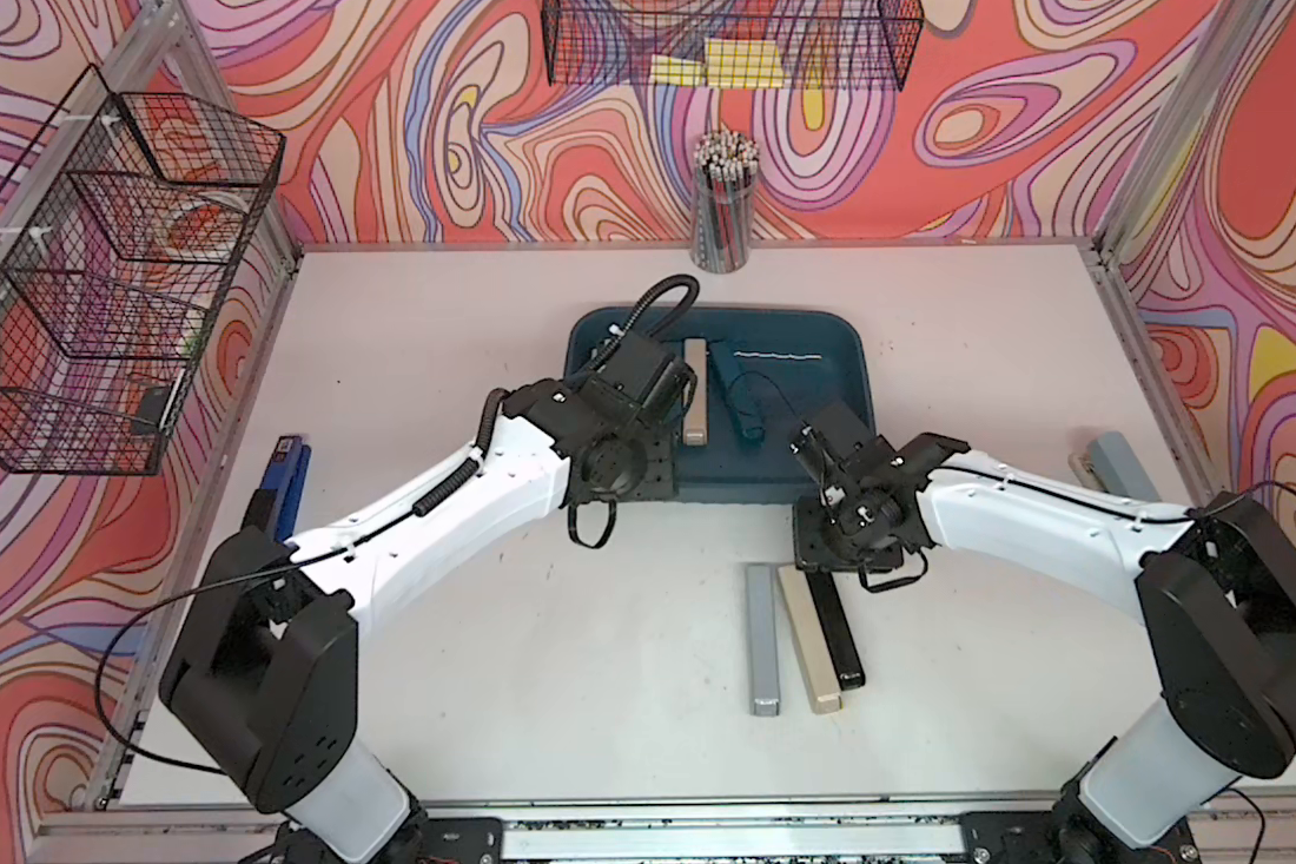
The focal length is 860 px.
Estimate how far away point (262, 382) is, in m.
1.101
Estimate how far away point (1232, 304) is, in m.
1.007
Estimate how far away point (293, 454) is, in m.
0.972
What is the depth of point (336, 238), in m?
1.251
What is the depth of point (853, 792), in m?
0.799
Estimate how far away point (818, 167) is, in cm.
117.6
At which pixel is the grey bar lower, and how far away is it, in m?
(761, 582), 0.879 m
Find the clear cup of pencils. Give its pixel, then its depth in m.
(725, 196), 1.093 m
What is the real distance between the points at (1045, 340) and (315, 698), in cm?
99.0
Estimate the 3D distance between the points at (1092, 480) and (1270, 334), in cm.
24.4
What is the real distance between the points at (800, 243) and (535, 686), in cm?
70.8
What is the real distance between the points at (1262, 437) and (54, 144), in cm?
126.7
